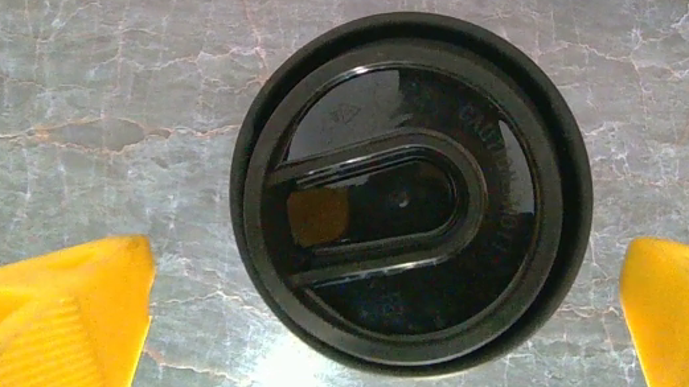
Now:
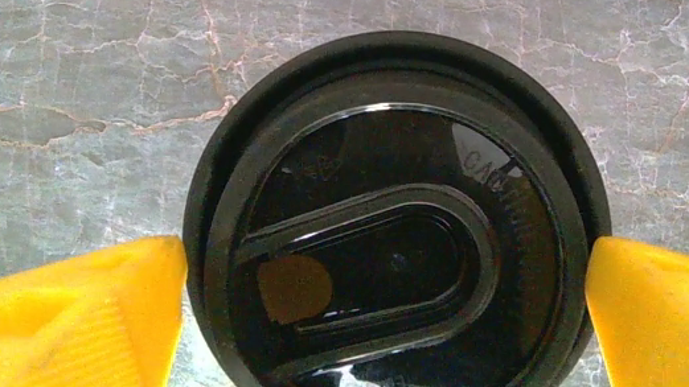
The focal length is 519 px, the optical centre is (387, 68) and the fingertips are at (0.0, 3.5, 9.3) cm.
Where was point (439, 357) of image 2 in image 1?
[432, 279]
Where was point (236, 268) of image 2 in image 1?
[269, 188]
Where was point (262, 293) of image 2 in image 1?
[289, 218]
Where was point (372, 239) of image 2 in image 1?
[378, 177]
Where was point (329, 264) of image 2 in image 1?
[346, 198]
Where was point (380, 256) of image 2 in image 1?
[388, 193]
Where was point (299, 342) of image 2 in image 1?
[317, 260]
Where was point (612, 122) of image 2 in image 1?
[630, 116]
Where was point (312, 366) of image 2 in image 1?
[326, 276]
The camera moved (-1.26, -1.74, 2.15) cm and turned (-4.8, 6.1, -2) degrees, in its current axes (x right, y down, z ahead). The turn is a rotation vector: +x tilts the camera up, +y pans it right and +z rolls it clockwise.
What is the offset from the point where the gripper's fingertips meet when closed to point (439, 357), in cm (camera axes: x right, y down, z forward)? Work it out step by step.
Same point in image 1: (432, 279)
Lens distortion: small
Corrected for the turn = (432, 279) rotated by (4.8, -6.1, 2) degrees = (370, 230)
Parallax in y = 230 - 357 = -127 px
Pixels from centre = 230 - 68 = 162 px
Depth = (focal length * move down - pixels from centre * move ahead) / parallax = (519 * (-1.74) - 162 * 2.15) / (-127) = (-903.06 - 348.3) / (-127) = -1251.36 / (-127) = 9.9 cm
Right of the camera = (x - centre x) * depth / focal length = (439 - 387) * 9.9 / 519 = 1.0 cm
Down from the camera = (y - centre y) * depth / focal length = (357 - 68) * 9.9 / 519 = 5.5 cm
Offset = (right, down, depth) - fingertips = (1.0, 5.5, 9.9) - (0.0, 3.5, 9.3) = (1.0, 2.0, 0.6) cm
Would the fingertips close on that exact spot? no
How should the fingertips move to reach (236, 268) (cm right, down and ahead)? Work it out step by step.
Same point in image 1: (269, 188)
Lens distortion: small
Corrected for the turn = (269, 188) rotated by (4.8, -6.1, 2) degrees = (208, 141)
Parallax in y = 141 - 268 = -127 px
Pixels from centre = 141 - 68 = 73 px
Depth = (focal length * move down - pixels from centre * move ahead) / parallax = (519 * (-1.74) - 73 * 2.15) / (-127) = (-903.06 - 156.95) / (-127) = -1060.01 / (-127) = 8.3 cm
Right of the camera = (x - centre x) * depth / focal length = (236 - 387) * 8.3 / 519 = -2.4 cm
Down from the camera = (y - centre y) * depth / focal length = (268 - 68) * 8.3 / 519 = 3.2 cm
Offset = (right, down, depth) - fingertips = (-2.4, 3.2, 8.3) - (0.0, 3.5, 9.3) = (-2.4, -0.3, -1.0) cm
Would the fingertips close on that exact spot? maybe
